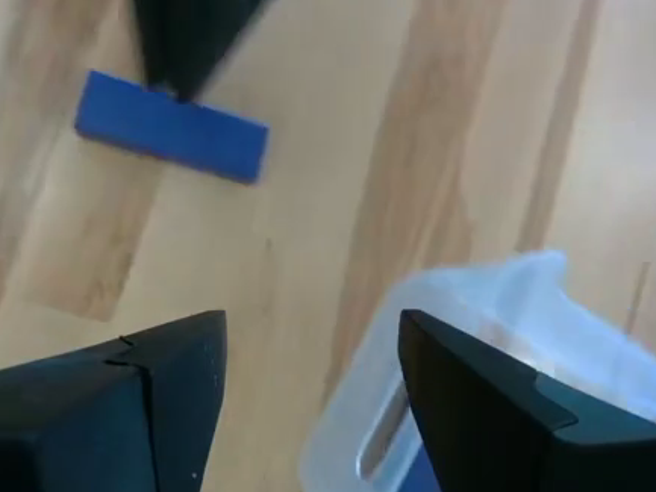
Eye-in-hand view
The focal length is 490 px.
(1) what's the side-to-side gap from the fingers to the dark blue block located at 173,123
Solution: left: 49 mm
(2) How far ahead, along the approach direction, is the dark blue block located at 173,123 from the gripper fingers?
Solution: approximately 108 mm
(3) In the gripper's frame of reference, is the dark blue block located at 173,123 up or down from the jaws' axis, and how much?
Solution: up: 35 mm
